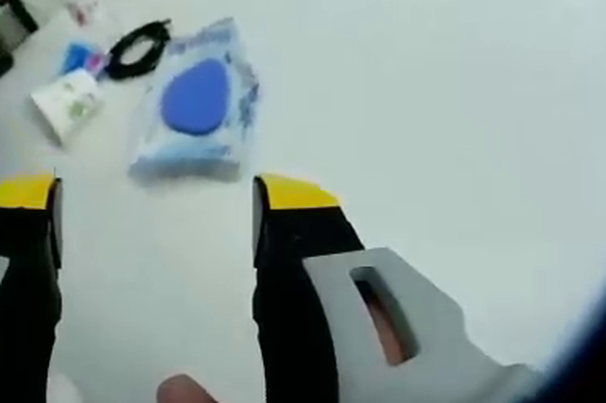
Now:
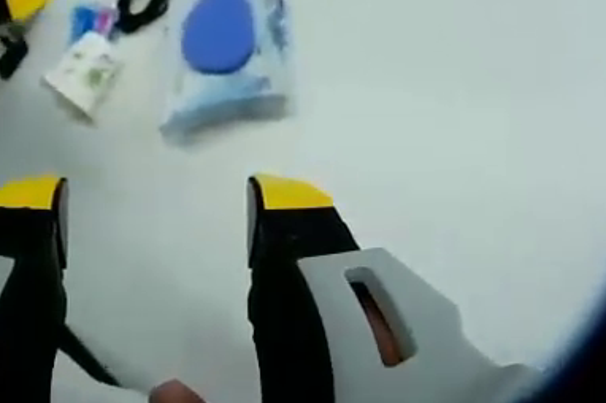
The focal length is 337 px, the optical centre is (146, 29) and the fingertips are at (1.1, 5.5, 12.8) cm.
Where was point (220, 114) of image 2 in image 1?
[182, 167]
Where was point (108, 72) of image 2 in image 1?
[89, 108]
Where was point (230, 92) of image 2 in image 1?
[194, 151]
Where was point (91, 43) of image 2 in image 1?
[80, 79]
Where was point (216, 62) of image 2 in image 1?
[188, 124]
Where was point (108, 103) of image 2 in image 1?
[83, 135]
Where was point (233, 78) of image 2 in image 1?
[200, 140]
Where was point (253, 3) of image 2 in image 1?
[231, 83]
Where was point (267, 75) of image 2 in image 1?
[229, 144]
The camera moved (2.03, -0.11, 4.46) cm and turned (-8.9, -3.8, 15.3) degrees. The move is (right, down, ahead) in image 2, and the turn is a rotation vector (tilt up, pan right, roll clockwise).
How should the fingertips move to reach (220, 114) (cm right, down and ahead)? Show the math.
Match in image 1: (182, 167)
Lens distortion: too large to triangulate
Depth ≈ 25.6 cm
Right of the camera ≈ 5.8 cm
Down from the camera ≈ 6.7 cm
Offset = (right, down, depth) - fingertips = (5.8, 6.7, 25.6) - (1.1, 5.5, 12.8) = (4.7, 1.2, 12.8) cm
Would closing now pinch that exact spot? no
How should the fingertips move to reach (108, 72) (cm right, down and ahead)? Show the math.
Match in image 1: (89, 108)
Lens distortion: small
Corrected for the turn = (89, 108) rotated by (8.9, 3.8, -15.3) degrees = (128, 63)
Disparity in x = 128 - 108 = 20 px
Pixels from centre = 128 - 146 = -18 px
Depth = (focal length * move right - pixels from centre * move ahead) / disparity = (337 * 2.03 - (-18) * 4.46) / 20 = (684.11 - (-80.28)) / 20 = 764.39 / 20 = 38.2 cm
Right of the camera = (x - centre x) * depth / focal length = (108 - 146) * 38.2 / 337 = -4.3 cm
Down from the camera = (y - centre y) * depth / focal length = (72 - 29) * 38.2 / 337 = 4.9 cm
Offset = (right, down, depth) - fingertips = (-4.3, 4.9, 38.2) - (1.1, 5.5, 12.8) = (-5.4, -0.6, 25.4) cm
Would closing now pinch that exact spot? no
